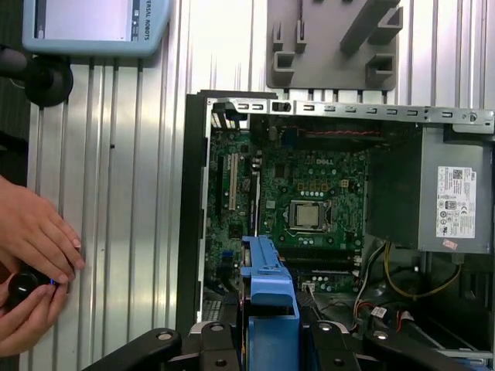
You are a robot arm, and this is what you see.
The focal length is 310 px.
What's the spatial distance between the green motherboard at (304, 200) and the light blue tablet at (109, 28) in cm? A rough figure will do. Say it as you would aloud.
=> Forty centimetres
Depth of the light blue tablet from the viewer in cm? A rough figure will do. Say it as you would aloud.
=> Forty-seven centimetres
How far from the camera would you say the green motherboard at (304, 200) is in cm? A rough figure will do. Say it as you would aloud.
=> Forty-eight centimetres
